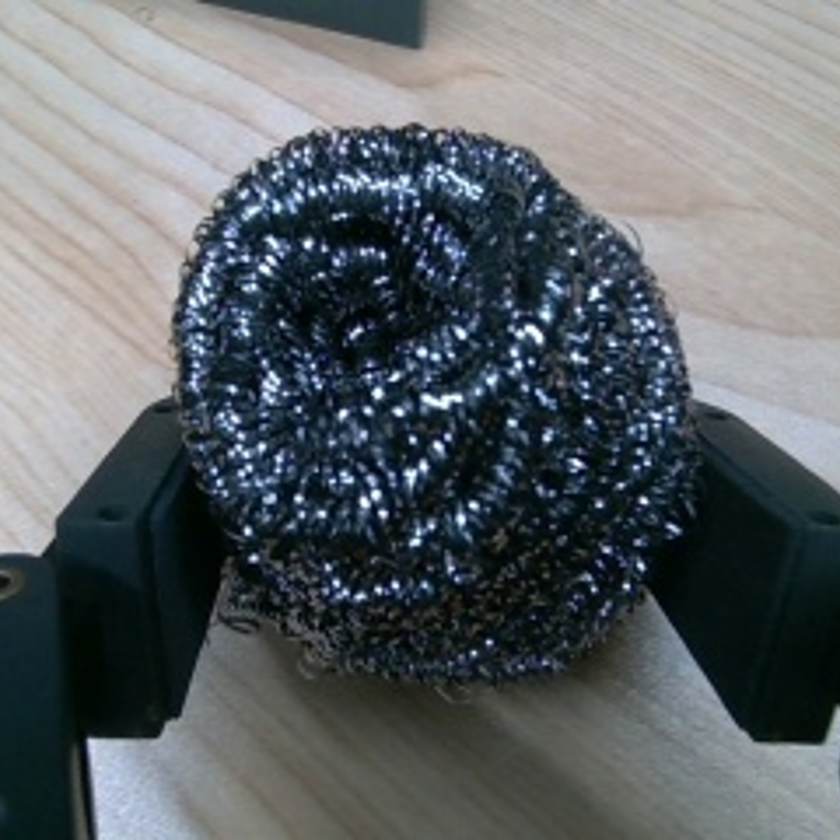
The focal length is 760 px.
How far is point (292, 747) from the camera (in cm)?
10.2
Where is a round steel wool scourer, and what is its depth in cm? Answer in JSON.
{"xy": [439, 463], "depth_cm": 6.2}
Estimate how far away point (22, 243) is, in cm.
13.4
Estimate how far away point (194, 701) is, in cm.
10.5
